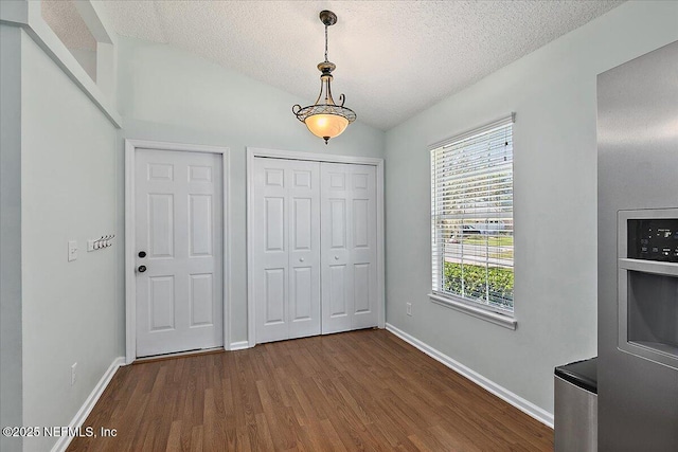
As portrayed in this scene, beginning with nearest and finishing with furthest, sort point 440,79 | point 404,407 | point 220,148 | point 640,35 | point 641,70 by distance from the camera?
1. point 641,70
2. point 640,35
3. point 404,407
4. point 440,79
5. point 220,148

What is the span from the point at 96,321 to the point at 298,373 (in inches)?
64.2

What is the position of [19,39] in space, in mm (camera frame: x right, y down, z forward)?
(-1418, -828, 1488)

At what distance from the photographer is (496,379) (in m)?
2.52

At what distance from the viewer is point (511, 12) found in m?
1.94

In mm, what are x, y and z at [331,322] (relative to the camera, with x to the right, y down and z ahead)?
(-92, 1121, 3898)

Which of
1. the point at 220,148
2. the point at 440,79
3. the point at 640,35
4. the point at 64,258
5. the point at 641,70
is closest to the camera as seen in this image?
the point at 641,70

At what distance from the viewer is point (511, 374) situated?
2.40 metres

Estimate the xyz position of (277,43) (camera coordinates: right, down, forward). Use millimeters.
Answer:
(-521, -1531, 2816)

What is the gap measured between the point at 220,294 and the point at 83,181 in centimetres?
163

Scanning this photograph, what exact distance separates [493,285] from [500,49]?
1696mm

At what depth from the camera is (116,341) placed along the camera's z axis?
3051mm

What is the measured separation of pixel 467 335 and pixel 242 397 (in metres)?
1.86

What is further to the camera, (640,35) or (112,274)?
(112,274)

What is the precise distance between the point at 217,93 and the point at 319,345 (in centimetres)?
281

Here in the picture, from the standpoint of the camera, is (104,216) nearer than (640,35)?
No

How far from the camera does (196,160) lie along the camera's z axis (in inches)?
132

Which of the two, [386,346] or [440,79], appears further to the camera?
[386,346]

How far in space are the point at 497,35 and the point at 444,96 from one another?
866 millimetres

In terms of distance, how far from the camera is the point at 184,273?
3322 mm

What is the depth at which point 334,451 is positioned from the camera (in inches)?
74.9

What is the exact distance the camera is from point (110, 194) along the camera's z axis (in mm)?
2939

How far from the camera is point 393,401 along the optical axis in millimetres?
2414
